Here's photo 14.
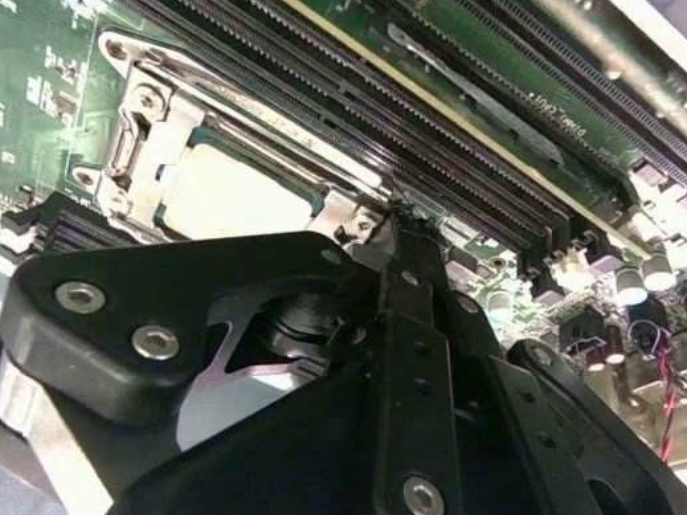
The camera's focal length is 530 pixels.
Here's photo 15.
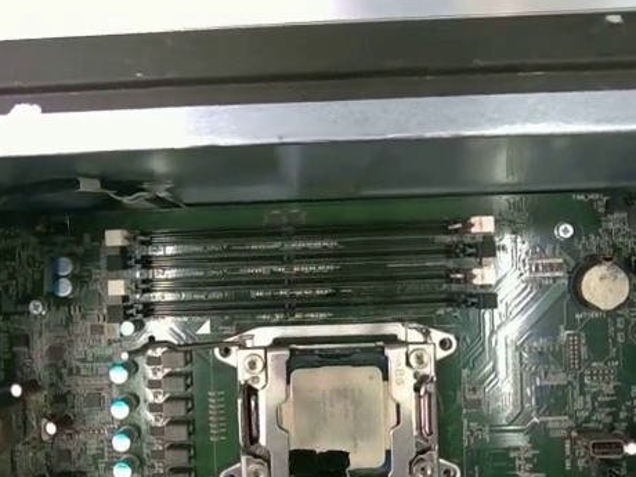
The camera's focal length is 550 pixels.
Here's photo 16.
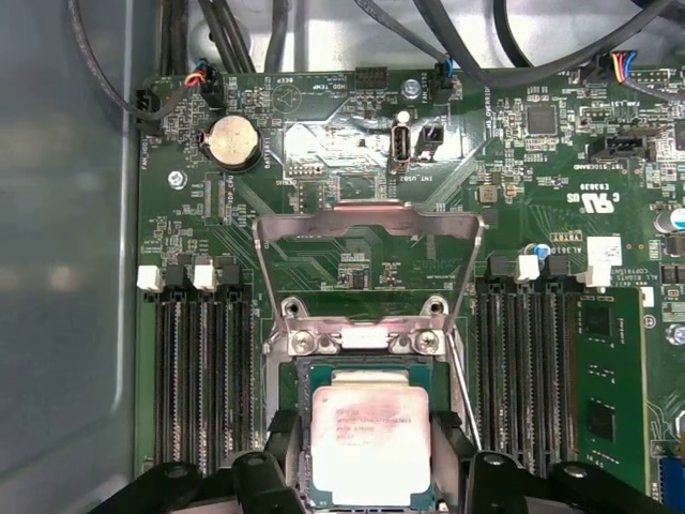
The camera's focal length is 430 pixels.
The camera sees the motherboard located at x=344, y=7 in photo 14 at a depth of 9.8 centimeters.
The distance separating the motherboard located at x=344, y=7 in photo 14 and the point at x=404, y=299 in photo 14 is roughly 5.9 centimeters.
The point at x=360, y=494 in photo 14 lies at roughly 6.3 centimeters from the camera.
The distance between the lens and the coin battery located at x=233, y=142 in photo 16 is 16.5 centimeters.
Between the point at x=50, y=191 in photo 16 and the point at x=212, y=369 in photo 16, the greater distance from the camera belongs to the point at x=212, y=369 in photo 16.
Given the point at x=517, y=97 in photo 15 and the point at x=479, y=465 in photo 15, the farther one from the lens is the point at x=479, y=465 in photo 15.
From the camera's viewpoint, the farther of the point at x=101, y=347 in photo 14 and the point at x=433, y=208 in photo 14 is the point at x=433, y=208 in photo 14.
